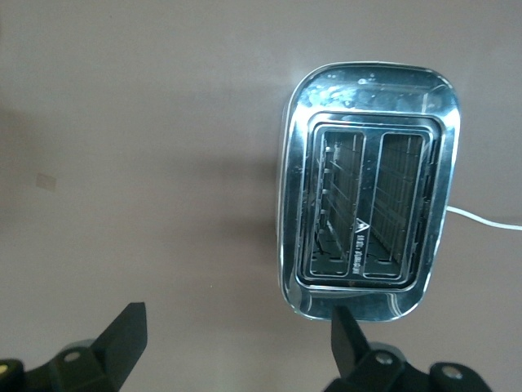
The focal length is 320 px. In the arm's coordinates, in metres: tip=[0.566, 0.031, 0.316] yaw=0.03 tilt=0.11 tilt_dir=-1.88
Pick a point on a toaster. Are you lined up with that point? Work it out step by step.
Toaster: at (367, 188)
Where the gripper would land: (261, 190)
Gap right in the picture: about 0.103 m
Gap up in the picture: about 0.038 m
Picture right, in the arm's axes = (cos(yaw), sin(yaw)) = (cos(0.03), sin(0.03)) = (1.000, 0.030)
Picture up, in the arm's axes = (-sin(yaw), cos(yaw)) = (-0.030, 1.000)
Move = gap right * picture right + gap up * picture up = 0.103 * (1.000, 0.030) + 0.038 * (-0.030, 1.000) = (0.102, 0.041) m
New position = tip + move = (0.566, 0.031) + (0.102, 0.041) = (0.668, 0.072) m
Length of the move = sqrt(0.102^2 + 0.041^2) = 0.110 m
Lined up (within 0.02 m)? 0.110 >= 0.02, so no
